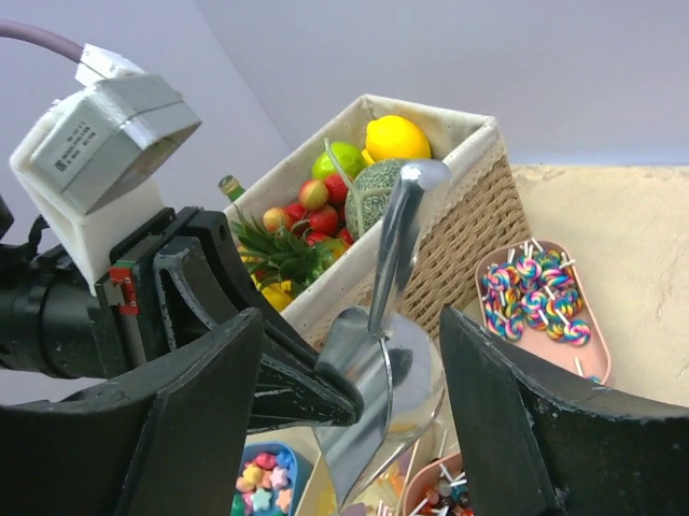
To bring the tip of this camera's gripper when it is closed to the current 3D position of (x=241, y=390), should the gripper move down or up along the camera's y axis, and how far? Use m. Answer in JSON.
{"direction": "down", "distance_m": 0.018}

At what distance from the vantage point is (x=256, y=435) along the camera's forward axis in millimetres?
534

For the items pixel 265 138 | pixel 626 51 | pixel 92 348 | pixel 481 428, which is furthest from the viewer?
pixel 265 138

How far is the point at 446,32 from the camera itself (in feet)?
1.800

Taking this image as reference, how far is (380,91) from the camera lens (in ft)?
2.268

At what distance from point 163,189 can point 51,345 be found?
0.660 m

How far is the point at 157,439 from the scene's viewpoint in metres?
0.069

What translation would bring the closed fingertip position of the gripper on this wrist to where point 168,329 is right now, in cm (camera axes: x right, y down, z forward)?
(-7.3, 0.8, 2.1)

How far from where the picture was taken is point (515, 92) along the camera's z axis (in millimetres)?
563

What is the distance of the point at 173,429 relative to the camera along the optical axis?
0.076m

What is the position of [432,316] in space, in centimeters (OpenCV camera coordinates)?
(9.0, 6.0, 48.4)

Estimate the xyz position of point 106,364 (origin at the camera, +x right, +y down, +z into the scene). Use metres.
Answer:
(-0.099, 0.040, 0.168)

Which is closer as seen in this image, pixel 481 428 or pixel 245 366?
pixel 481 428

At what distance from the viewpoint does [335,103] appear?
770 mm

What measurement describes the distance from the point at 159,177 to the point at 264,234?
44.8 cm

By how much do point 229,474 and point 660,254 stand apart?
1.605ft

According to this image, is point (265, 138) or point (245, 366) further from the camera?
point (265, 138)

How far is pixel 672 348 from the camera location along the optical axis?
37.9 cm

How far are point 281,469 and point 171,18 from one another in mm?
756

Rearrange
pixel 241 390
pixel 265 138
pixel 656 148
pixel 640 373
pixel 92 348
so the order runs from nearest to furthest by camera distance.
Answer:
1. pixel 241 390
2. pixel 92 348
3. pixel 640 373
4. pixel 656 148
5. pixel 265 138

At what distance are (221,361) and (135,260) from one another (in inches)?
2.94

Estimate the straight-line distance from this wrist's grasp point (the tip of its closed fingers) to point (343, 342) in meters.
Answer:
0.044

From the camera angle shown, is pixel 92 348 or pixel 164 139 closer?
pixel 164 139

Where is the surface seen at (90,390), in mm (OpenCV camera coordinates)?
(-48, 23, 77)

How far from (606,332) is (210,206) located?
713 mm

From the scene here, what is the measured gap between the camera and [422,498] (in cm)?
36.9

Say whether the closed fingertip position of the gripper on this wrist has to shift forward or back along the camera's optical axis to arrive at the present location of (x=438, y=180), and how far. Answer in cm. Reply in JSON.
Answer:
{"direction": "back", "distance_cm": 3.4}
